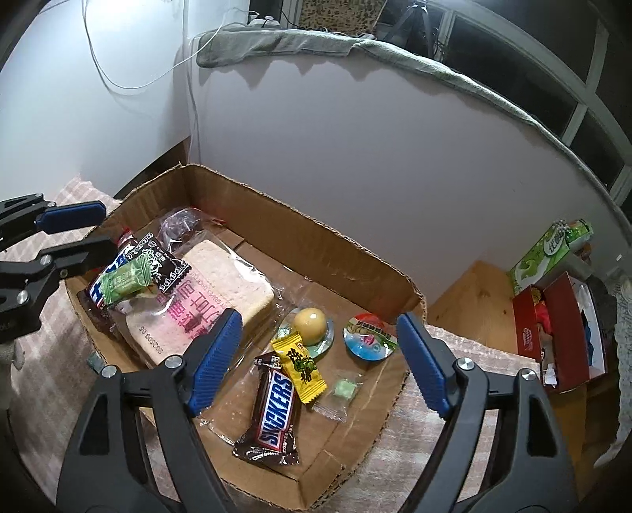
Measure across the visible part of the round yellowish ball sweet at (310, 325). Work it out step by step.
Real span ≈ 2.7 cm
Endpoints: (298, 311), (322, 339)
Span in the image = √((322 − 298)² + (339 − 311)²) = 37 px
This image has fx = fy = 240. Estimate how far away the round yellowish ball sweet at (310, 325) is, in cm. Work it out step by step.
Depth = focal length × real span ÷ span in the image = 240 × 2.7 ÷ 37 = 17.5 cm
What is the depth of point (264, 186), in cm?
69.5
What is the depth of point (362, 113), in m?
0.46
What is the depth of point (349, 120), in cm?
48.3
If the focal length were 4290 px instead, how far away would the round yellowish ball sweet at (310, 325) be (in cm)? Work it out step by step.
Depth = focal length × real span ÷ span in the image = 4290 × 2.7 ÷ 37 = 313.1 cm
